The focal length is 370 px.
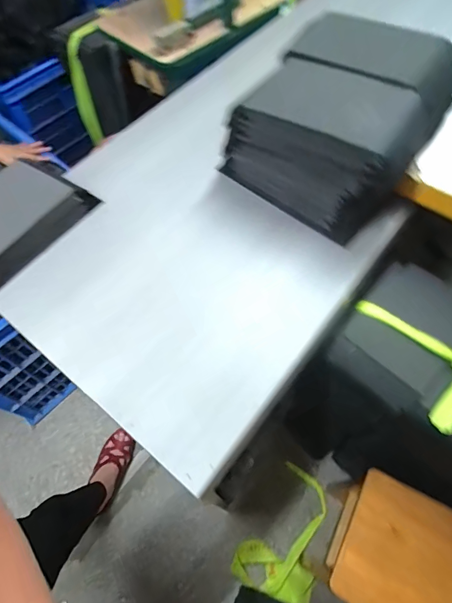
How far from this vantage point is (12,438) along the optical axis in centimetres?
116.8

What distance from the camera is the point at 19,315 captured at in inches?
23.47

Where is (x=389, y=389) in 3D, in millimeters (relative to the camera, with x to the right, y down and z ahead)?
(275, 147, 630)

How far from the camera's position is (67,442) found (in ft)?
3.829

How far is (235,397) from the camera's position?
51.4 centimetres

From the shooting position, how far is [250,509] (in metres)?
1.066

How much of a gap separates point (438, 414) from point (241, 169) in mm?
520

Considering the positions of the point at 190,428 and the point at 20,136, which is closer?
the point at 190,428

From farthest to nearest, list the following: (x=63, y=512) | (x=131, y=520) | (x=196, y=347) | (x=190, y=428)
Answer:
1. (x=131, y=520)
2. (x=63, y=512)
3. (x=196, y=347)
4. (x=190, y=428)

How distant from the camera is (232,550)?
3.349 feet

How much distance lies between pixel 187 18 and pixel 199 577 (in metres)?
1.463

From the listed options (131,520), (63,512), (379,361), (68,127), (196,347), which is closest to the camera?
(196,347)

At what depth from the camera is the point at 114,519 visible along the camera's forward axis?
107.3cm

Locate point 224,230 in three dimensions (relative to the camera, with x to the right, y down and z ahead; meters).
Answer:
(-0.003, -0.130, 0.677)

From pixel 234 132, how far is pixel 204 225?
16.8 cm

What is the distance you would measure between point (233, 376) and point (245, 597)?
79.2 cm

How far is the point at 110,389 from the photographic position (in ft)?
1.743

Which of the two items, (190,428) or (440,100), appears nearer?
(190,428)

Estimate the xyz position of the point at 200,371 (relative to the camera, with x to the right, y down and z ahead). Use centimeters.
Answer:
(-3.7, 10.2, 54.0)

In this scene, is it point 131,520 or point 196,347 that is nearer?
point 196,347

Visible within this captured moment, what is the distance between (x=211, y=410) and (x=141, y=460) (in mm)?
756

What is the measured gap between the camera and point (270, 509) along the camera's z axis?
3.465ft

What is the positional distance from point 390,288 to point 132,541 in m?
0.967
